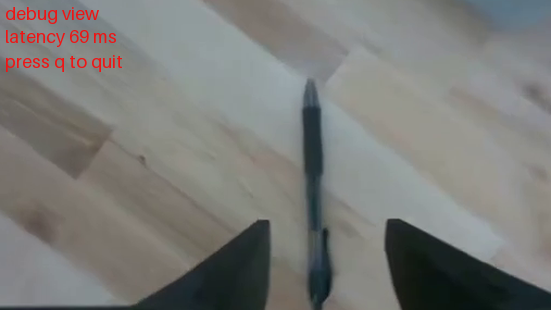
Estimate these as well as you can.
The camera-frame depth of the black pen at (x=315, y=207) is twenty-one centimetres.
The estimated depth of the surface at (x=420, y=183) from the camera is twenty-one centimetres.
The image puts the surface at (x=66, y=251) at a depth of twenty-two centimetres.
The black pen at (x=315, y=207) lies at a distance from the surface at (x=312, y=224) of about one centimetre.
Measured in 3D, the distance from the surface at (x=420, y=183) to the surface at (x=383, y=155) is three centimetres.
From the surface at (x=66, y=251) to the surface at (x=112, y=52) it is twelve centimetres.
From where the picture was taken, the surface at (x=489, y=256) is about twenty-one centimetres away.
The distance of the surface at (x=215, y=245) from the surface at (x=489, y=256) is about seventeen centimetres.
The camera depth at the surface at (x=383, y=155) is twenty-one centimetres.
